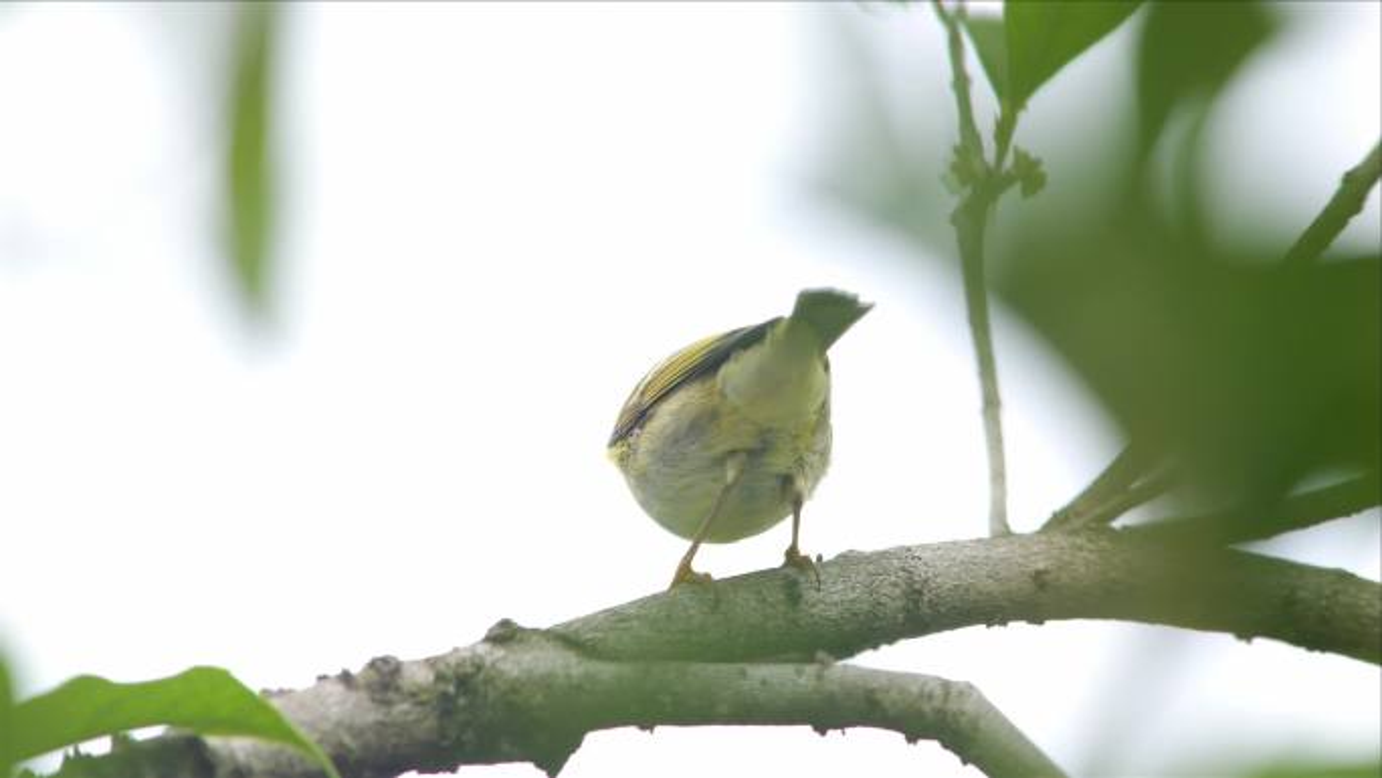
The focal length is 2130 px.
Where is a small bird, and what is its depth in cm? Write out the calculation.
Pixel: (736, 427)
Edges: (671, 587), (839, 292)
Size in the image = sqrt((839 - 671)^2 + (587 - 292)^2) = 339 px
Physical size ≈ 7.5 cm
Depth = focal length * physical size / size in the image = 2130 * 7.5 / 339 = 47.1 cm
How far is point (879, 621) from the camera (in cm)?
36.1
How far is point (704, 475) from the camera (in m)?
0.474
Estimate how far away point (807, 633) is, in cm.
36.2
